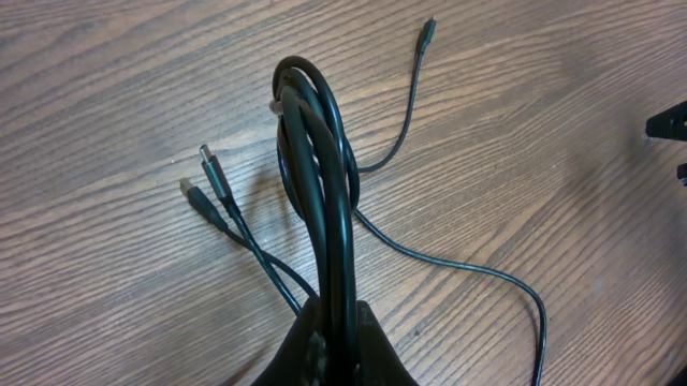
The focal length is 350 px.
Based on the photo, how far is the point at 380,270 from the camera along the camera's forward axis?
0.899 ft

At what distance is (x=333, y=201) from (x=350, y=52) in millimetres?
261

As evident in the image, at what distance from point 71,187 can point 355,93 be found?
221mm

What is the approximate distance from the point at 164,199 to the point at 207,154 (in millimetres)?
44

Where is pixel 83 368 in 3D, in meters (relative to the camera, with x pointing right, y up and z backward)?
(-0.160, -0.108, -0.212)

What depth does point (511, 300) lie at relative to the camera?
11.76 inches

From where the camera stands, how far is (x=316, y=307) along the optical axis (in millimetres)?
86

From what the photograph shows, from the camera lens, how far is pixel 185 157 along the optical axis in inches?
10.01

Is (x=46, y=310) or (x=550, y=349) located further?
(x=550, y=349)

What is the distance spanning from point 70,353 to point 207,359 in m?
0.081

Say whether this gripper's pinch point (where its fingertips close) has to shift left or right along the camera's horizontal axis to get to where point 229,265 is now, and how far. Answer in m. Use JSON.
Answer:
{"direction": "left", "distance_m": 0.081}

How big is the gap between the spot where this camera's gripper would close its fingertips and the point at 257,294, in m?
0.168

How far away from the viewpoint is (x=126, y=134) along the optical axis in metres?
0.247

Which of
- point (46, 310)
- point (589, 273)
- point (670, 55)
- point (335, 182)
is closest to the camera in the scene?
point (335, 182)

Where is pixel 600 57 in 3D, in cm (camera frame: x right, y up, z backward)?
(29.3, 15.6, -39.5)

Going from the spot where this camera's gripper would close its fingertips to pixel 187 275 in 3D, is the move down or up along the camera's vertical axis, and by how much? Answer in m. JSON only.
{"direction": "down", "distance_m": 0.022}

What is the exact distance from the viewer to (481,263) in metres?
0.299

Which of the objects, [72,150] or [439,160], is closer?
[72,150]

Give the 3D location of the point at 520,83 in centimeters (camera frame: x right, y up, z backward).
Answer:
(18.0, 11.3, -35.5)

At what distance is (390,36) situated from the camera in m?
0.325

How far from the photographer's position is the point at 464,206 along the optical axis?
30.7 cm

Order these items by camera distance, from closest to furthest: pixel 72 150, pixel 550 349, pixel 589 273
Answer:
1. pixel 72 150
2. pixel 550 349
3. pixel 589 273

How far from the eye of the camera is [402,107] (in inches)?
12.26

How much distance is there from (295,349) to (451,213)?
256 millimetres

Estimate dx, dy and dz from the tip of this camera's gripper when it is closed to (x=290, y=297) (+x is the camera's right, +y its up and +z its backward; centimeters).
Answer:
(-3.8, -4.0, -15.3)

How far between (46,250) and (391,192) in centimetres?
24.2
